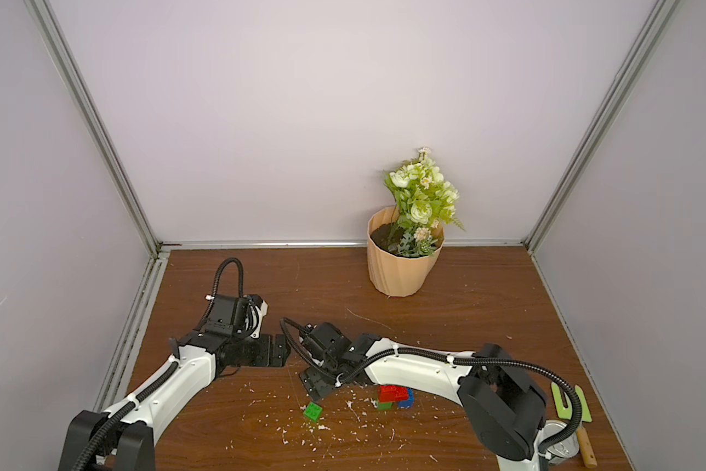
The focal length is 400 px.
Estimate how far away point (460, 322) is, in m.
1.057
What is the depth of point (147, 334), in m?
1.048
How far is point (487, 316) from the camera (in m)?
1.071
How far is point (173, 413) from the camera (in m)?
0.532
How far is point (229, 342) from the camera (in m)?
0.673
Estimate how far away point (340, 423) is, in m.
0.881
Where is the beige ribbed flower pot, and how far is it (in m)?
(393, 275), 1.003 m
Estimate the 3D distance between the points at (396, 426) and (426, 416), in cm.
7.4
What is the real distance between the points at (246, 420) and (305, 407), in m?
0.135
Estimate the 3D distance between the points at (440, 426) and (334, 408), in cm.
23.7
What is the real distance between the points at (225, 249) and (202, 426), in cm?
55.0
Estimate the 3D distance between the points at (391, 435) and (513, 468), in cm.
33.2
